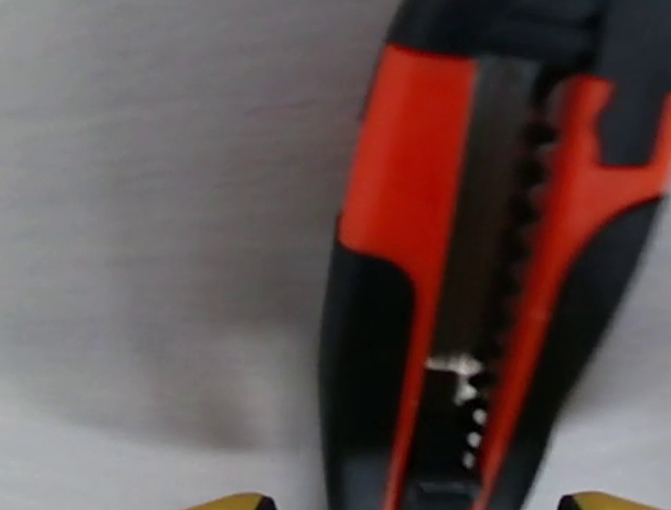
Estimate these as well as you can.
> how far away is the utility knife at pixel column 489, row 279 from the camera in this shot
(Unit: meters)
0.076 meters.
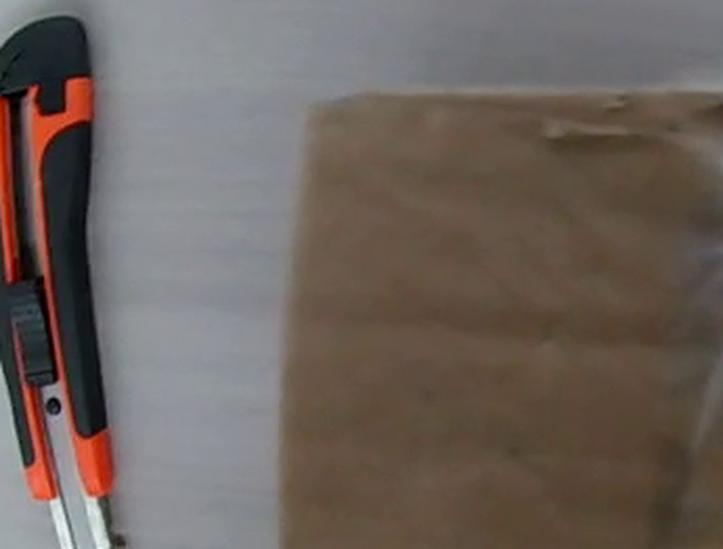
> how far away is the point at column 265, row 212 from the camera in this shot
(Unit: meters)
0.261 meters.
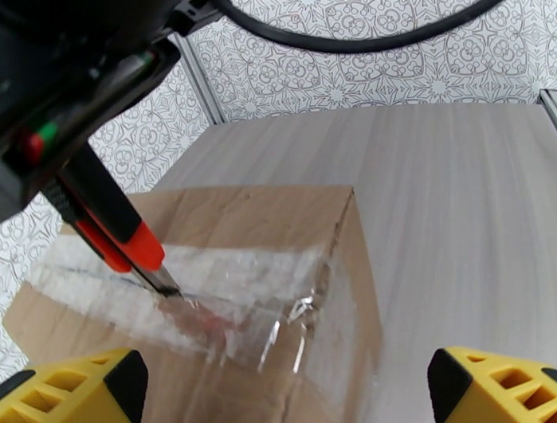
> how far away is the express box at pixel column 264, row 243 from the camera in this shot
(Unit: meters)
0.153 meters.
